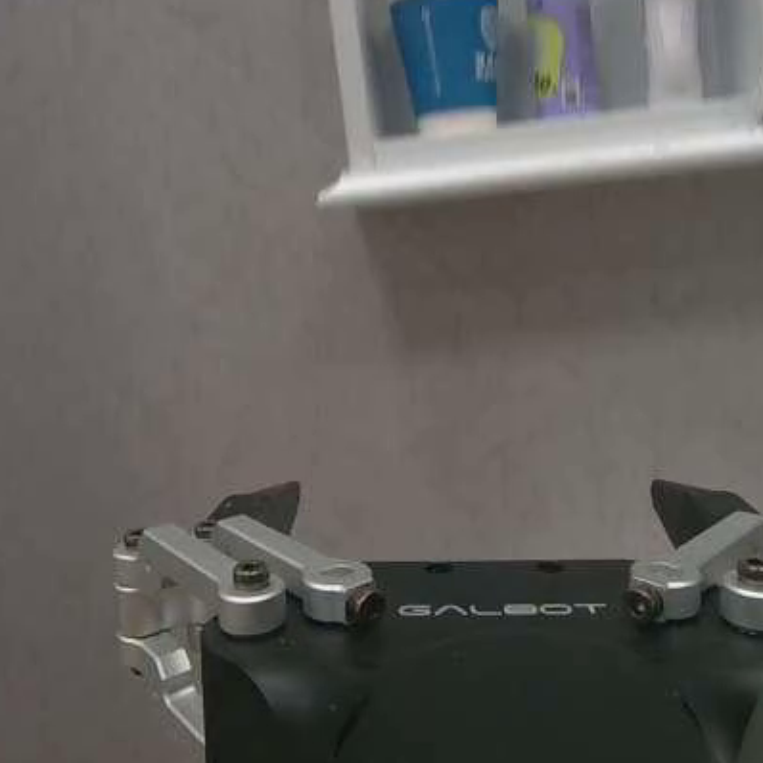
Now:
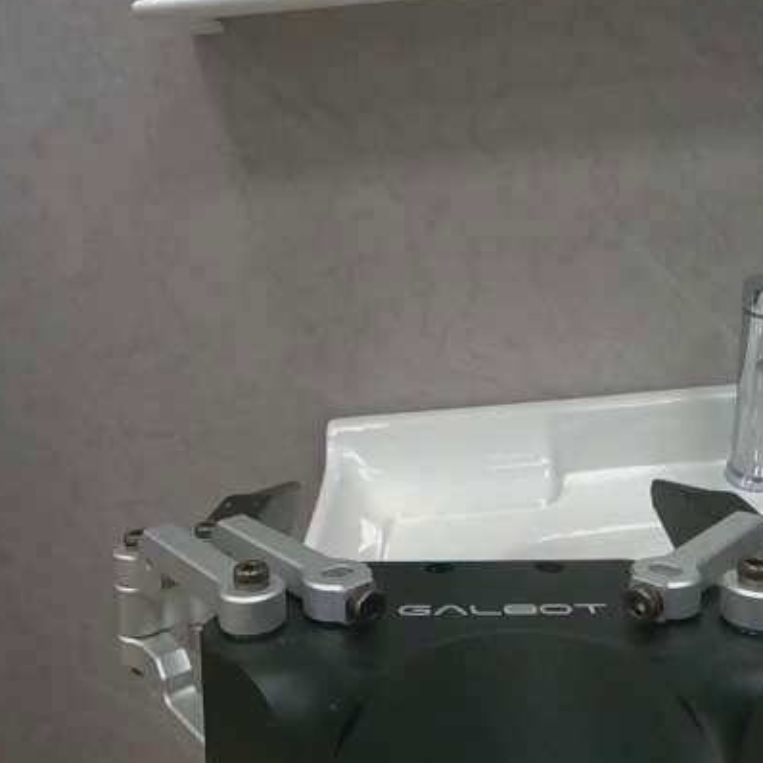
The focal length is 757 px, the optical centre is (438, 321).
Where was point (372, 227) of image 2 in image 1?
[544, 401]
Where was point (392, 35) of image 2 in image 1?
[568, 201]
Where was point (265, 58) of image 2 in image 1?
[433, 228]
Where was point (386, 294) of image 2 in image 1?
[558, 472]
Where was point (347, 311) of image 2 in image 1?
[515, 490]
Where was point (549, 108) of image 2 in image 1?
[741, 273]
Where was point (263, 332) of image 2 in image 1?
[422, 512]
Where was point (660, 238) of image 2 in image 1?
out of view
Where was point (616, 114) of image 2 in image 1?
out of view
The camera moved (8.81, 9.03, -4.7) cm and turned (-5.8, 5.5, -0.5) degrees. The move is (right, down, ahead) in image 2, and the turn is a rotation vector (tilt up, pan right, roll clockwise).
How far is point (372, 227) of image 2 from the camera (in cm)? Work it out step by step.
Match in image 1: (544, 401)
Lens distortion: small
Corrected for the turn = (544, 401) rotated by (5.8, -5.5, 0.5) degrees = (470, 324)
Shift in x = 470 - 372 = 98 px
Pixels from centre = 470 - 438 = 32 px
Depth = (focal length * move right - pixels from centre * move ahead) / shift = (757 * 8.81 - 32 * (-4.7)) / 98 = (6669.17 - (-150.4)) / 98 = 6819.57 / 98 = 69.6 cm
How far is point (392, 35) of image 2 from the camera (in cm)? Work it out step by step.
Match in image 1: (568, 201)
Lens distortion: small
Corrected for the turn = (568, 201) rotated by (5.8, -5.5, 0.5) degrees = (497, 124)
Shift in x = 497 - 392 = 105 px
Pixels from centre = 497 - 438 = 59 px
Depth = (focal length * move right - pixels from centre * move ahead) / shift = (757 * 8.81 - 59 * (-4.7)) / 105 = (6669.17 - (-277.3)) / 105 = 6946.47 / 105 = 66.2 cm
